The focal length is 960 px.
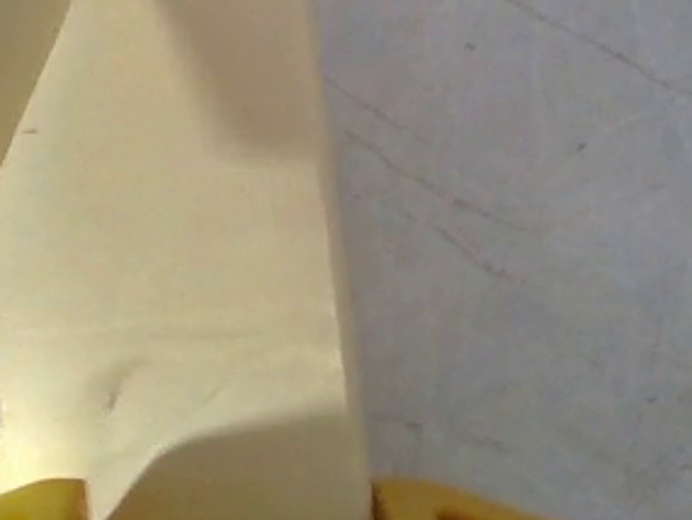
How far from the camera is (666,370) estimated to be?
0.431 feet

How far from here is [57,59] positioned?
0.299ft

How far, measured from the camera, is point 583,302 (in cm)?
13.3

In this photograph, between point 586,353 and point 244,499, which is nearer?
point 244,499

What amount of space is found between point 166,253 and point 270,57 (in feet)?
0.069

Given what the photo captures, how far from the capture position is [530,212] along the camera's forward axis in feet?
0.446

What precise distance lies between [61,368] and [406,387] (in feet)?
0.178

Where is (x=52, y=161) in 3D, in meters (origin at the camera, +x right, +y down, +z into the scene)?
(-0.029, -0.010, 0.090)

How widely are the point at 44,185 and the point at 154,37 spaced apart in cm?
1.8

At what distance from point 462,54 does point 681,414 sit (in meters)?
0.057

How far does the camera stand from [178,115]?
8.9cm

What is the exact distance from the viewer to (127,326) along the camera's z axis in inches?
3.48

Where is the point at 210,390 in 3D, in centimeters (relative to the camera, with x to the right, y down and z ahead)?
(-1.2, 1.1, 8.5)

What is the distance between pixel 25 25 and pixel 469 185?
73 millimetres

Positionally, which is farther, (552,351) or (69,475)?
(552,351)

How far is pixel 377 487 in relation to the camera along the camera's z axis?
9.1 cm

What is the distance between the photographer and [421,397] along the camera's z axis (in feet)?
0.429

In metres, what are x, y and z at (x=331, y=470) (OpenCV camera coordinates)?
(-0.001, 0.018, 0.083)

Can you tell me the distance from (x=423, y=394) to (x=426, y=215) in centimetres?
2.5

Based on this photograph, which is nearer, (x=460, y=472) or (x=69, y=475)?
(x=69, y=475)

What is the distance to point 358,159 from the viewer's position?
13.8 cm
